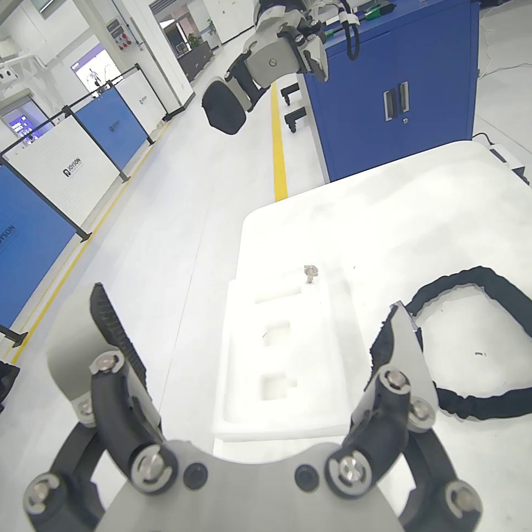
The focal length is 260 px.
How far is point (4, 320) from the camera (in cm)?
225.5
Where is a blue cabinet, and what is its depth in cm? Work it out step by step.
Pixel: (399, 82)
Edge pixels: (311, 106), (477, 55)
Span in the image = √((477 − 311)² + (106 − 55)²) = 174 px
Physical span ≈ 64.0 cm
Distance from the camera = focal length × physical span ÷ span in the image = 260 × 64.0 ÷ 174 = 95.6 cm
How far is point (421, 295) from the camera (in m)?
0.391
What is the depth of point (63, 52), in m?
4.439
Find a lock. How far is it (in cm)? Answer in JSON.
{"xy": [513, 349], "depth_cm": 31.3}
